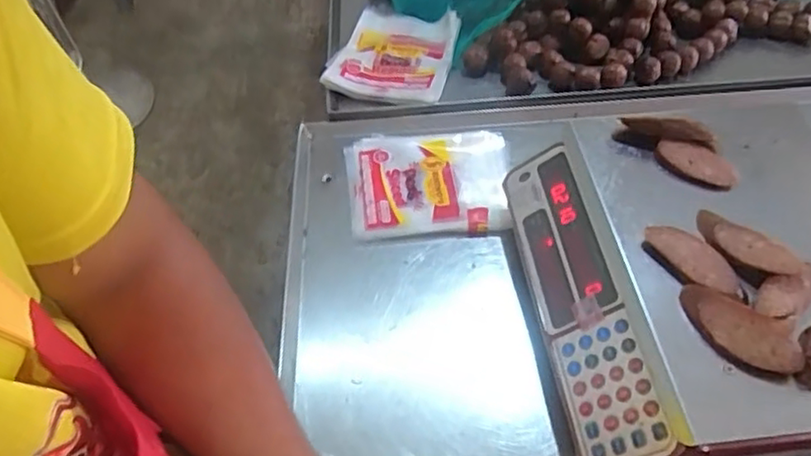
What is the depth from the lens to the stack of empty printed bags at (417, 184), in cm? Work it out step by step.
Edges: (348, 183), (507, 172)
True size across the line of sight: about 19.2 cm
Apparent size = sqrt((507 - 348)^2 + (183 - 172)^2) = 159 px
Focal length: about 650 px
Depth = focal length * true size / apparent size = 650 * 19.2 / 159 = 78.5 cm
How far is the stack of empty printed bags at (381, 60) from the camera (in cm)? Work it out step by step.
Edges: (328, 62), (452, 61)
True size across the line of sight: about 17.6 cm
Apparent size = sqrt((452 - 328)^2 + (62 - 61)^2) = 124 px
Depth = focal length * true size / apparent size = 650 * 17.6 / 124 = 92.3 cm
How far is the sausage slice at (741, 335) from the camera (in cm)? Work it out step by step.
Edges: (682, 307), (805, 361)
True size across the line of sight: about 10.7 cm
Apparent size = sqrt((805 - 682)^2 + (361 - 307)^2) = 134 px
Depth = focal length * true size / apparent size = 650 * 10.7 / 134 = 51.9 cm
